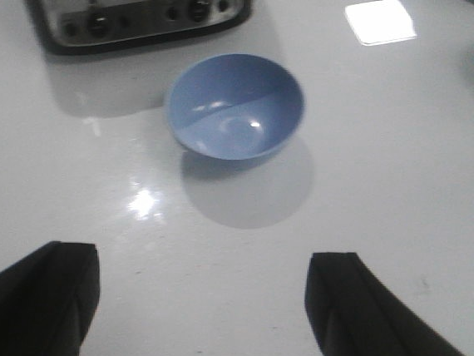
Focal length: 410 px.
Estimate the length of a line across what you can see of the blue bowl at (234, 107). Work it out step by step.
Real span ~ 13.1 cm
Edges: (165, 106), (303, 106)
Span in the image = 303 - 165 = 138 px
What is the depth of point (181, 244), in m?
0.38
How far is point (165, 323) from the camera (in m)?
0.34
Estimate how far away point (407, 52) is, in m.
0.49
